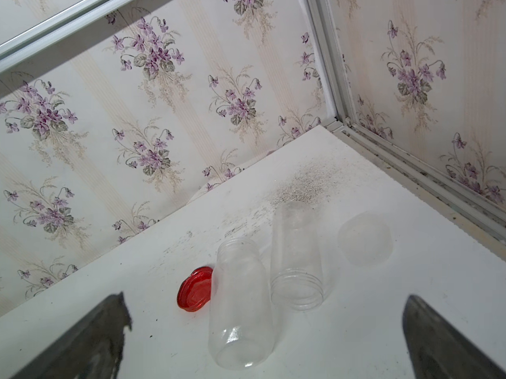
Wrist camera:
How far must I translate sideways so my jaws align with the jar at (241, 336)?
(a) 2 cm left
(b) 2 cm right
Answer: a
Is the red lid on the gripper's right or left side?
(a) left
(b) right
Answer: a
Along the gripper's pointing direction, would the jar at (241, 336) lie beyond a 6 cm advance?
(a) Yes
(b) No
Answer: a
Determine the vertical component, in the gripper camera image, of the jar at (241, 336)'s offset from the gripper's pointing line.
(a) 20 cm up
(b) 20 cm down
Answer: b
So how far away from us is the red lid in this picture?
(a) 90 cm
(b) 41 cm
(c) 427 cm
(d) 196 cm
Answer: b
